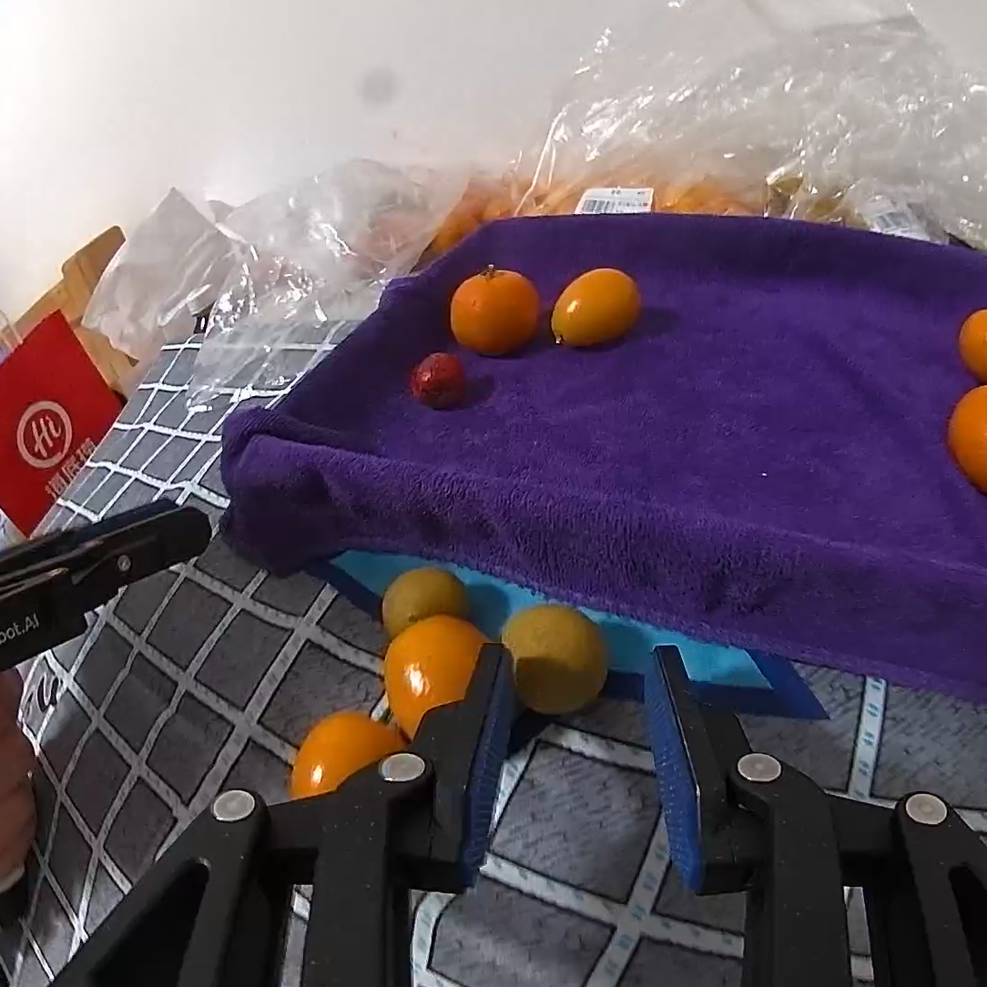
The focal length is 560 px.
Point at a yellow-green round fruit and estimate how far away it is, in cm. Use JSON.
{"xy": [557, 648], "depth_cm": 13.0}
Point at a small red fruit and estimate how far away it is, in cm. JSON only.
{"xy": [436, 381], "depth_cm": 22.0}
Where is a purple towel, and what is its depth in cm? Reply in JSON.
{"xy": [745, 472], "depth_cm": 17.7}
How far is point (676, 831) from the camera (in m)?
0.078
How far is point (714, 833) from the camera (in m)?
0.070
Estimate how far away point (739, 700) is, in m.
0.133
